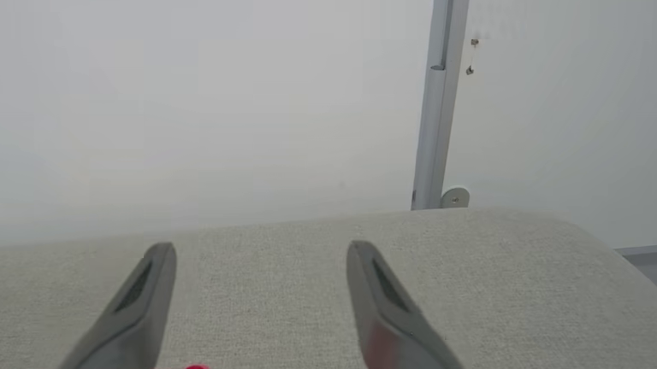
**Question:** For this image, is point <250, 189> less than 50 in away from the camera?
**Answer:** Yes

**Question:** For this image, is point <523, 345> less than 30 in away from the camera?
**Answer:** Yes

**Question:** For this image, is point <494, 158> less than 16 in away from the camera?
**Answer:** No

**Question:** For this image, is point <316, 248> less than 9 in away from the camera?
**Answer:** No

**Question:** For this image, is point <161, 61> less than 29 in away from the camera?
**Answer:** Yes

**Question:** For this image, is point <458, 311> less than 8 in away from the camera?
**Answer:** No

